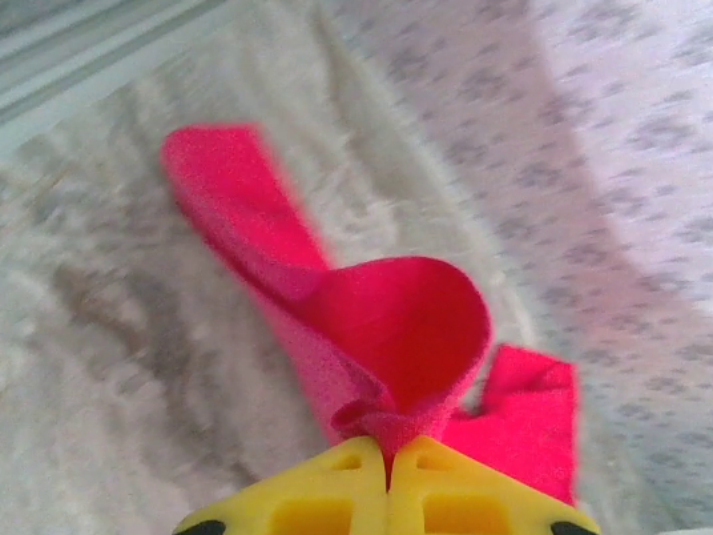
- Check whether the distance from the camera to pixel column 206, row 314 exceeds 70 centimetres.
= no
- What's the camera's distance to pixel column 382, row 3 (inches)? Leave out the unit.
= 20.8
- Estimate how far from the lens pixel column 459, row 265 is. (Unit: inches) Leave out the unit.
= 24.0
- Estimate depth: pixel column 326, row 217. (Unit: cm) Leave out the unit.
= 50.6
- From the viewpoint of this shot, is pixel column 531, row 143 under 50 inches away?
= yes
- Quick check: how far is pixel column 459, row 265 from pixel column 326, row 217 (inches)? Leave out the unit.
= 7.4
